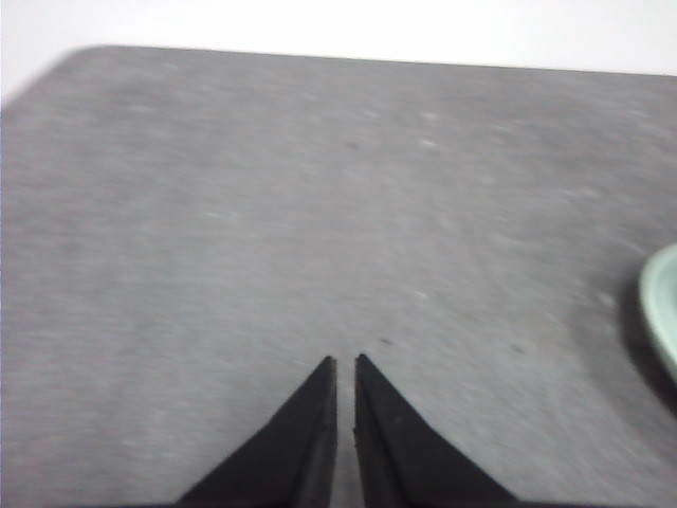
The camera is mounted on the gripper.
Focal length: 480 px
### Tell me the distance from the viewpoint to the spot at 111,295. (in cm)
28.1 centimetres

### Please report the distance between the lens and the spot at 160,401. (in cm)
22.9 centimetres

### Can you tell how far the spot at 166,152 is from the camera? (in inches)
16.7 inches

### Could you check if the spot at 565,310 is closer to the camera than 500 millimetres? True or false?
true

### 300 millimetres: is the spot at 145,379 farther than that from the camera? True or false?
false

